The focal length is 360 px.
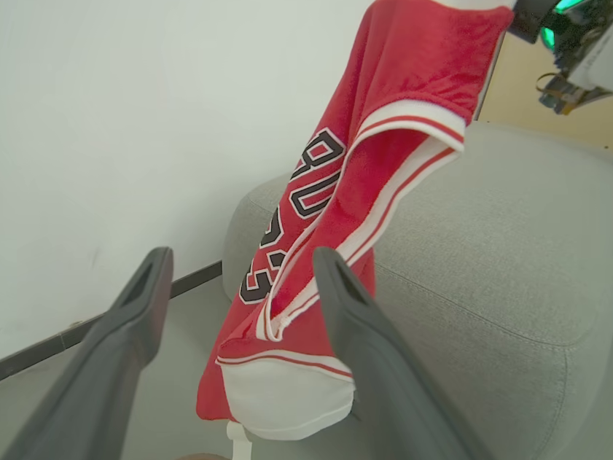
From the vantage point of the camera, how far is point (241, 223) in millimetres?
644

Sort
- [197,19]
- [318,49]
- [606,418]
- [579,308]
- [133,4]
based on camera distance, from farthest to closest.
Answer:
[318,49], [606,418], [197,19], [133,4], [579,308]

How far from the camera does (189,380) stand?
2.227ft

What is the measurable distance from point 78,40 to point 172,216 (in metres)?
0.391

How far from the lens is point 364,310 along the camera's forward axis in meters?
0.087

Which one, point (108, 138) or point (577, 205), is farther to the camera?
point (577, 205)

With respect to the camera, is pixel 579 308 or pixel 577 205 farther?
pixel 577 205

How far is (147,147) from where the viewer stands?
2.215 ft

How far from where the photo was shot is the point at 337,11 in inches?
37.34

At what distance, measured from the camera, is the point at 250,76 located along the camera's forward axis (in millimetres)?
809

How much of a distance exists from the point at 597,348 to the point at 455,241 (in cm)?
19.3

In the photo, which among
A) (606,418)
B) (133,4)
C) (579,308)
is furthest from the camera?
(606,418)

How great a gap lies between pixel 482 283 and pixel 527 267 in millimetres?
74

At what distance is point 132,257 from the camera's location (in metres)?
0.737

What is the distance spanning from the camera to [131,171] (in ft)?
2.185

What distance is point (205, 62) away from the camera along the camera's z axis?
2.321ft

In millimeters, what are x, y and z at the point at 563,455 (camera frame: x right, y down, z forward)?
(456, 402, 671)

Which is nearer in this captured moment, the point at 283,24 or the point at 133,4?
the point at 133,4

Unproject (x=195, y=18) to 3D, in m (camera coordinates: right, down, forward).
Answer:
(-0.211, -0.408, 0.654)

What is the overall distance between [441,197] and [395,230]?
140mm

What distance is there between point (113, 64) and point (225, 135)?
295 millimetres

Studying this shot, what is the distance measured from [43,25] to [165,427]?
0.691 m

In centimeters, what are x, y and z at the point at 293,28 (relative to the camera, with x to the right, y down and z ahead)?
(-3.2, -48.4, 85.5)
